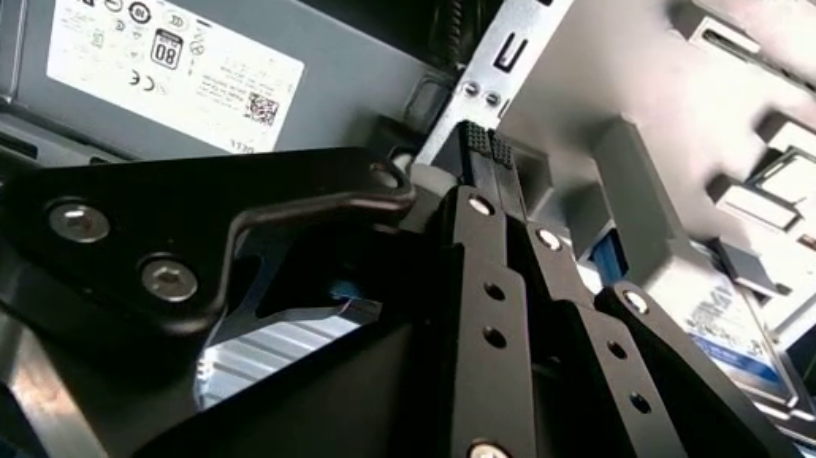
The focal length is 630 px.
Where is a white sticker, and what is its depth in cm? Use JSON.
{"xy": [129, 48], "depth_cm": 20.0}
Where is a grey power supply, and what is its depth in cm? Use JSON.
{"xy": [195, 8], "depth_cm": 19.2}
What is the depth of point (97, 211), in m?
0.077
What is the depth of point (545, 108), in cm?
37.0
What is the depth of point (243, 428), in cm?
6.5
